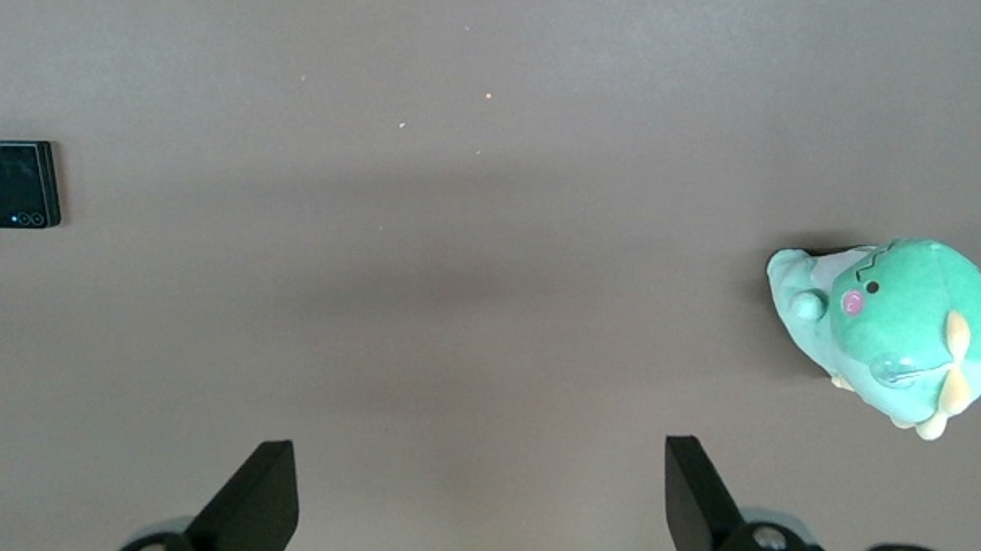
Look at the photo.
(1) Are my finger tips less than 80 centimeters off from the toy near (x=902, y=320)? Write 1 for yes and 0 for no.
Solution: 1
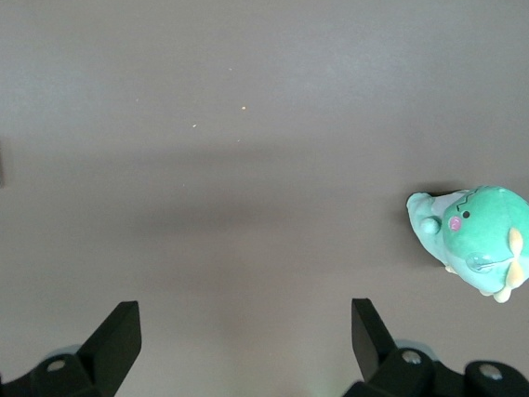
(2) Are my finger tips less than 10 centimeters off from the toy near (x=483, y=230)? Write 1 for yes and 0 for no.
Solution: 0
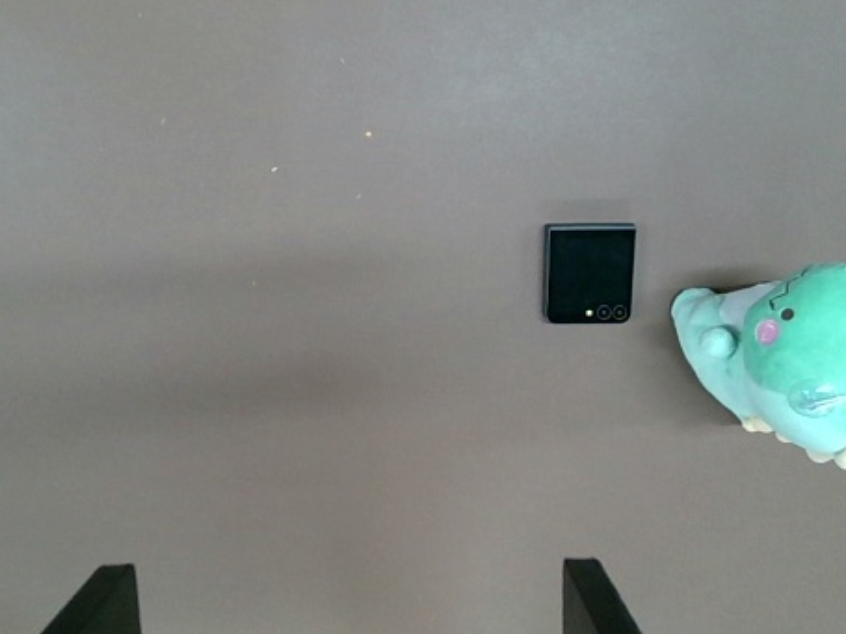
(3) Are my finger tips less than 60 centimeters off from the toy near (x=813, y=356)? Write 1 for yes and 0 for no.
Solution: 1
